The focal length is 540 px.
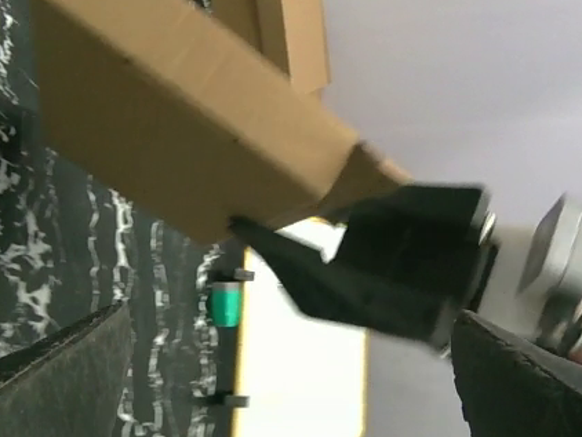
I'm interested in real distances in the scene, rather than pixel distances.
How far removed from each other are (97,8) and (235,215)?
0.409ft

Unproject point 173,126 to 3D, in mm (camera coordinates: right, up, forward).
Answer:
(-49, 38, 227)

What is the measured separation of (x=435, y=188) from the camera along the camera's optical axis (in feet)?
0.942

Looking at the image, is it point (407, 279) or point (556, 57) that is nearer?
point (407, 279)

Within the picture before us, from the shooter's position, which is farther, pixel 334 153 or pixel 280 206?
pixel 280 206

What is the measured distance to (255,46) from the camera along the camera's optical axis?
2.107 ft

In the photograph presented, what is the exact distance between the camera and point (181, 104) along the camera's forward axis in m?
0.207

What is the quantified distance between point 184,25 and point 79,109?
0.306ft

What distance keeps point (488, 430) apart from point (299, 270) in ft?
0.580

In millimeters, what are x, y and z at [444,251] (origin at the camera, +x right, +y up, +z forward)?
(80, -17, 281)

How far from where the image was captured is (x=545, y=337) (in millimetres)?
240

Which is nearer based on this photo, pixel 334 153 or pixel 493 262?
pixel 334 153

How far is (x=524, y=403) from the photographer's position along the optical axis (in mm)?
98

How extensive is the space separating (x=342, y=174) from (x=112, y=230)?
28.5 centimetres

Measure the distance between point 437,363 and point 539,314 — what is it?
60.0 cm

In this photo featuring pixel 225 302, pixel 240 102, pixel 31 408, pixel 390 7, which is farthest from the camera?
pixel 390 7

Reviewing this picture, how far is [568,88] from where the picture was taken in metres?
0.802

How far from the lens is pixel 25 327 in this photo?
13.87 inches

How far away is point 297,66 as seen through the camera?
25.86 inches

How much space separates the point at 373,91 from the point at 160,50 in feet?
2.365

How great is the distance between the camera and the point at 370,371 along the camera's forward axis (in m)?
0.830

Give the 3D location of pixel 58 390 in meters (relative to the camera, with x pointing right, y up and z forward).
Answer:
(-0.045, -0.033, 0.103)

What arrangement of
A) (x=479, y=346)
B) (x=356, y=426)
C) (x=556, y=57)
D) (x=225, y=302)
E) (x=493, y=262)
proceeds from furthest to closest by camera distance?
(x=556, y=57) > (x=356, y=426) > (x=225, y=302) > (x=493, y=262) > (x=479, y=346)
